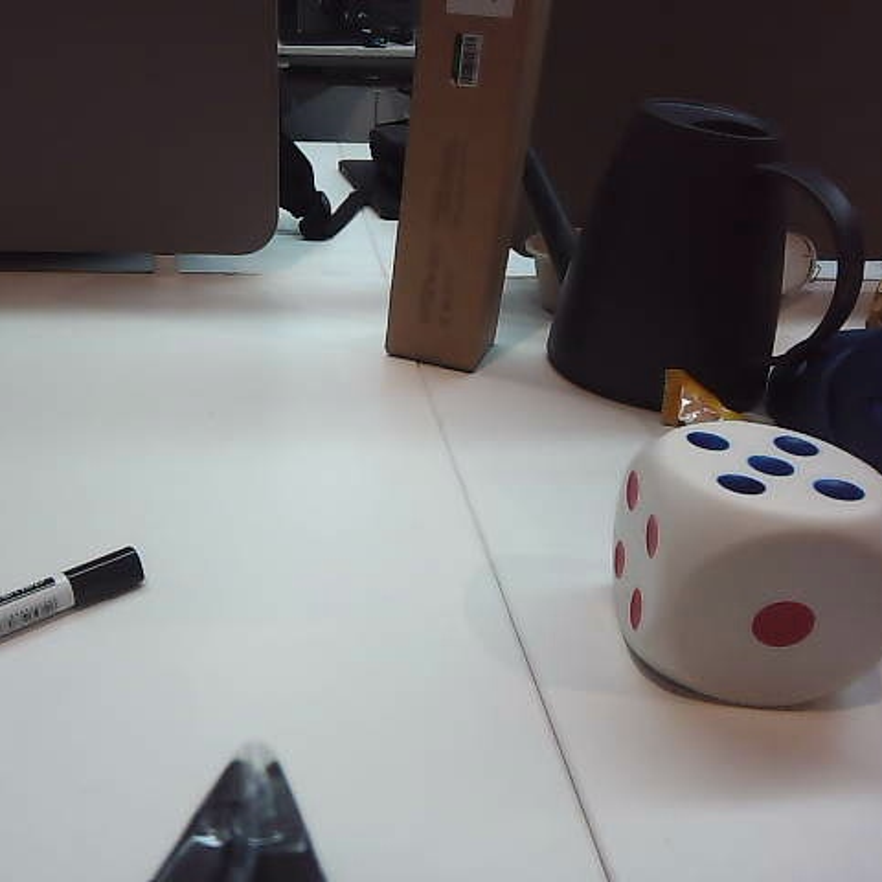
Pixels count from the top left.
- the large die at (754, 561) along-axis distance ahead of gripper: 16.3 centimetres
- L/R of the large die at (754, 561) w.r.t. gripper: Right
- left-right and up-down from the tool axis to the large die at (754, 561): 14.9 centimetres right / 10.3 centimetres down
